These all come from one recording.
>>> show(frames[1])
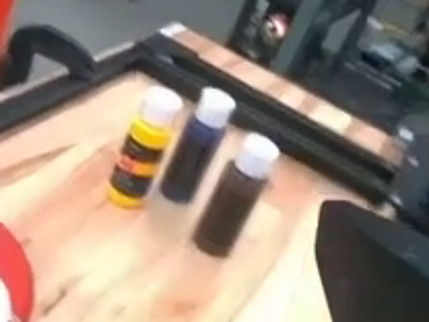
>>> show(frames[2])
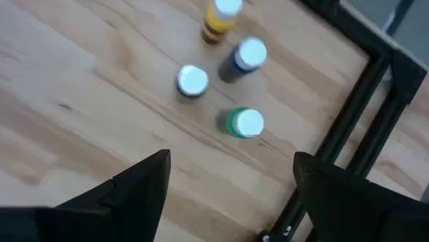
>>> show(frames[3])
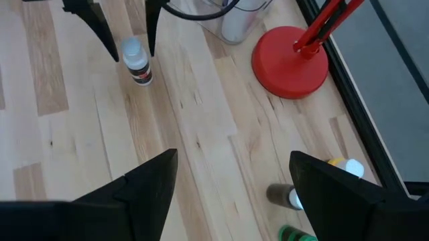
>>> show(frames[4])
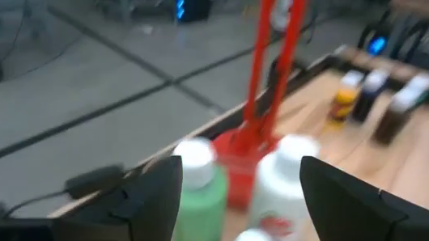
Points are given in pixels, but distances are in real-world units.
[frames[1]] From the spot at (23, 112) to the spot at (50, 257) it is 18 cm.
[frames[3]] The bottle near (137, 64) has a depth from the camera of 31 cm.
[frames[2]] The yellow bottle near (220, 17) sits 24 cm from the camera.
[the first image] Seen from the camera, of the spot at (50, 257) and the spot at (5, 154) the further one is the spot at (5, 154).
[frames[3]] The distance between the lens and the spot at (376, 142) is 40 cm.
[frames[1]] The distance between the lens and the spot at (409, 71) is 311 cm.
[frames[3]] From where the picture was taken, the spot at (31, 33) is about 38 cm away.
